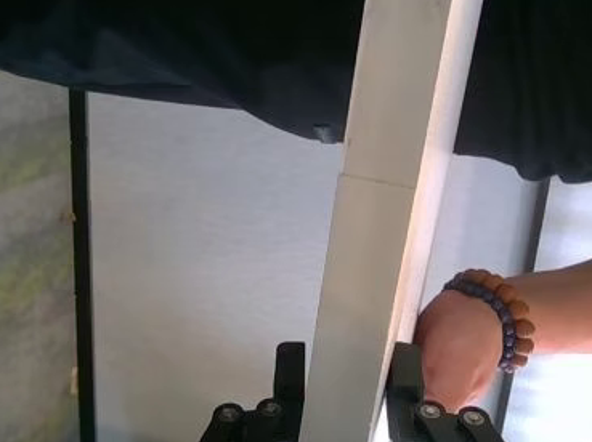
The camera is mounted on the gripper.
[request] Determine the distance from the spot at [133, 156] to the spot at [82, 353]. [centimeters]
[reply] The straight-line distance between the spot at [133, 156] and the spot at [82, 353] is 52.8 centimeters.
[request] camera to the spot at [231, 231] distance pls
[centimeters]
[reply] The distance from the camera to the spot at [231, 231] is 136.7 centimeters.
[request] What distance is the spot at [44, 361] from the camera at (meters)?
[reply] Along the camera's viewing axis, the spot at [44, 361] is 1.406 meters out.
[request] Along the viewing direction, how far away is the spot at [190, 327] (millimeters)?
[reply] The spot at [190, 327] has a depth from the camera of 1466 millimeters.
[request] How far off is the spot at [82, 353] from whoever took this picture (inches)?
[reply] Seen from the camera, the spot at [82, 353] lies at a depth of 61.2 inches.
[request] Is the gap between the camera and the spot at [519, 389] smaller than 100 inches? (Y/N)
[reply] Y
